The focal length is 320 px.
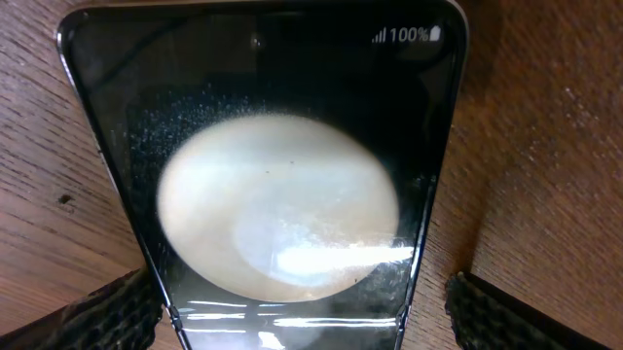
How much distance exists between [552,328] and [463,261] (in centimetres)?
3.0

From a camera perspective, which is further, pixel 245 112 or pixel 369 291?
pixel 369 291

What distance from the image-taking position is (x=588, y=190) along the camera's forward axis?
79 mm

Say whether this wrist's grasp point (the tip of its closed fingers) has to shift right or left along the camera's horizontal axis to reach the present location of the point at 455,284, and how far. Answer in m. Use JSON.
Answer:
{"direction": "right", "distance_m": 0.044}

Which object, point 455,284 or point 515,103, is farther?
point 455,284

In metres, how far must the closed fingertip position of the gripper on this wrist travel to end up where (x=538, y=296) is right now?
0.074

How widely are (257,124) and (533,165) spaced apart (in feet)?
0.217

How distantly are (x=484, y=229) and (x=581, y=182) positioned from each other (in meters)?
0.025

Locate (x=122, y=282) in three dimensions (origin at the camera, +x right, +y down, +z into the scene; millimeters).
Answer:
(-49, 28, 81)

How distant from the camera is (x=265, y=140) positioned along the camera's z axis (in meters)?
0.065

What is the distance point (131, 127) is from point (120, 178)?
14mm

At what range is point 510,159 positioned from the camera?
0.246 feet

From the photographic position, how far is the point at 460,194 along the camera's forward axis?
0.263ft

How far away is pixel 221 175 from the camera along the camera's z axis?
0.070m

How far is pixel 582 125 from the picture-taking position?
0.071 meters

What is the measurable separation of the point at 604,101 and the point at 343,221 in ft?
0.204

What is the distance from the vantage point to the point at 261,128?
0.064m

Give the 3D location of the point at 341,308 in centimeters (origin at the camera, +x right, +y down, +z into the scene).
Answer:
(0.8, 3.8, 9.0)

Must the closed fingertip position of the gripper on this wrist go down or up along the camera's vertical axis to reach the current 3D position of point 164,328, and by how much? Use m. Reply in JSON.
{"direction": "down", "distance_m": 0.020}

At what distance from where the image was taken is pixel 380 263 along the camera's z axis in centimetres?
8.2

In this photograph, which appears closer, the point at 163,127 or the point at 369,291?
the point at 163,127

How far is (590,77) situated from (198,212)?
90 mm

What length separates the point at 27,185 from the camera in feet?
0.262

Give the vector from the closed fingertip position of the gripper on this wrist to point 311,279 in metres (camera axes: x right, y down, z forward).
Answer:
(0.001, -0.006, -0.011)

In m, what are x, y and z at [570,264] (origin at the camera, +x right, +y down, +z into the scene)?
(0.077, 0.027, 0.093)
